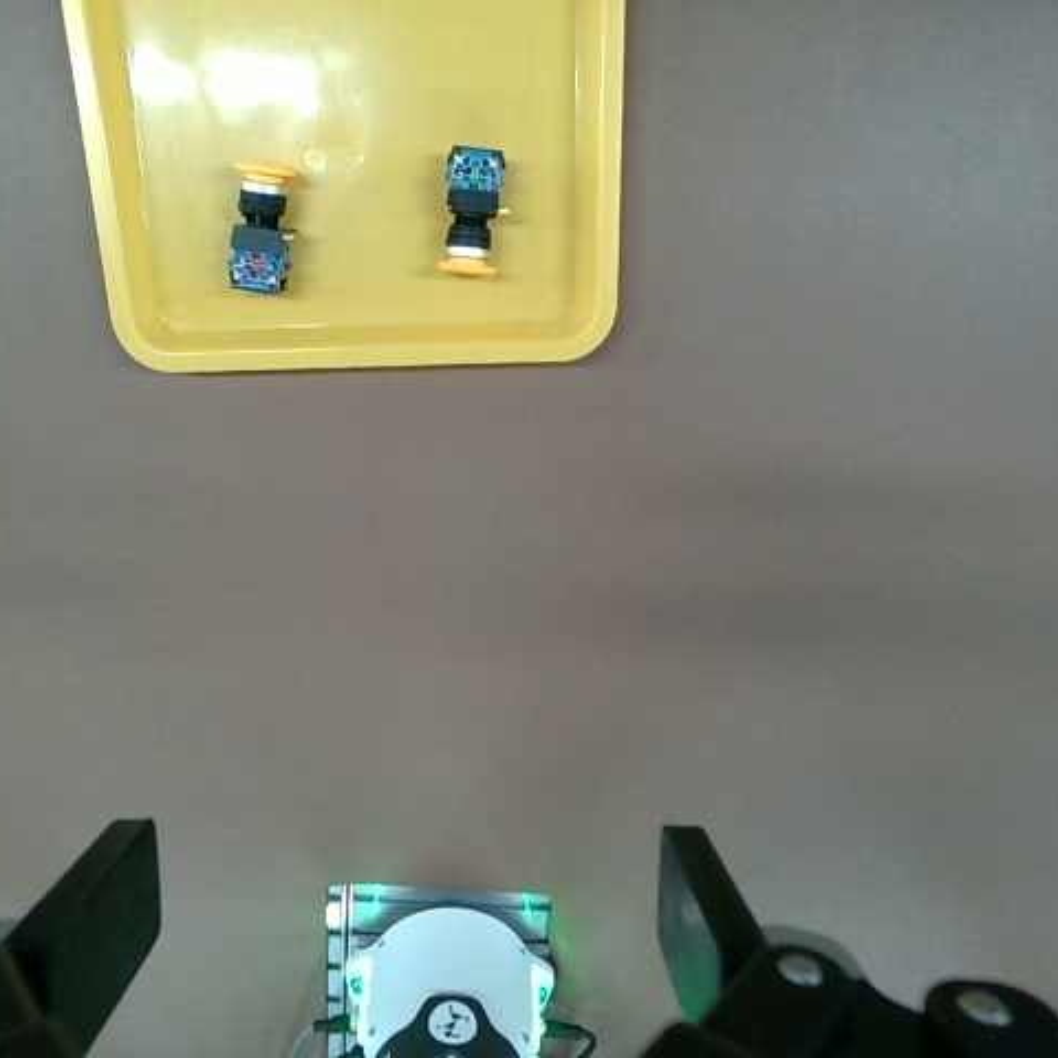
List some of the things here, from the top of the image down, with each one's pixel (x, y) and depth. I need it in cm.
yellow plastic tray: [366, 98], 54.5 cm
small toy figure: [474, 175], 53.3 cm
small toy figure: [261, 252], 54.7 cm

